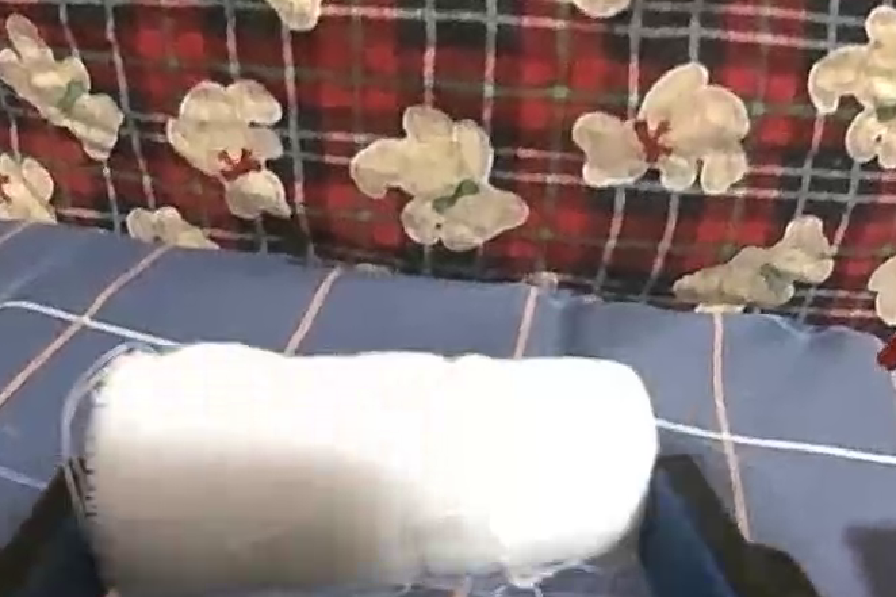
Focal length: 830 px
Does the white gauze roll lie within pixel columns 0 to width / 2? -> Yes
Which side of the white gauze roll would you tap to send it toward the middle of the picture, left or right? -> Left
